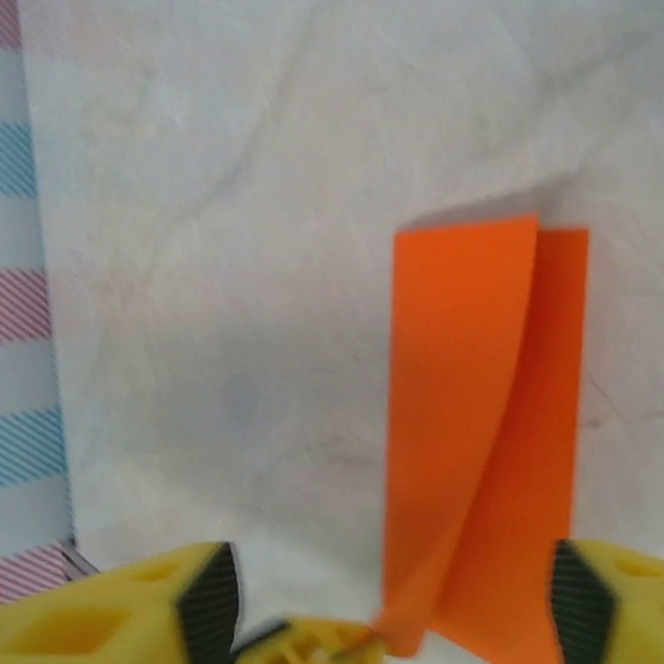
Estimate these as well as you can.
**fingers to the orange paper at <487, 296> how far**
15.7cm

